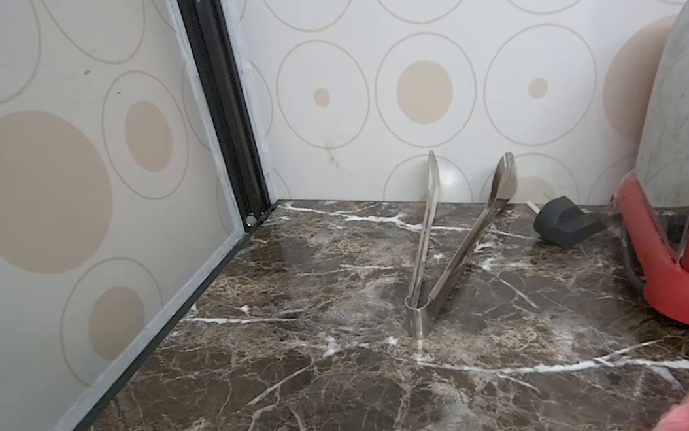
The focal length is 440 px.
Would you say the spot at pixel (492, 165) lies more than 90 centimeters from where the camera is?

nope

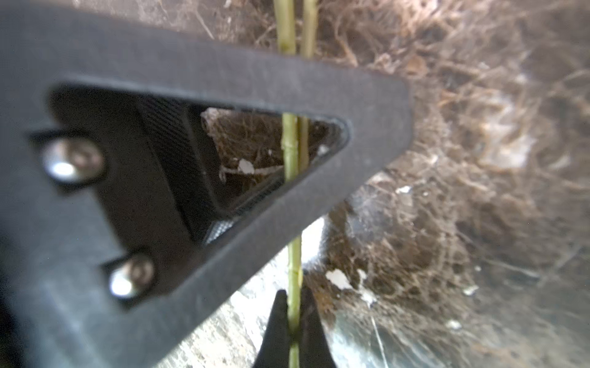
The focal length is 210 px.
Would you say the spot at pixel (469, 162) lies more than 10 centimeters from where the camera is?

nope

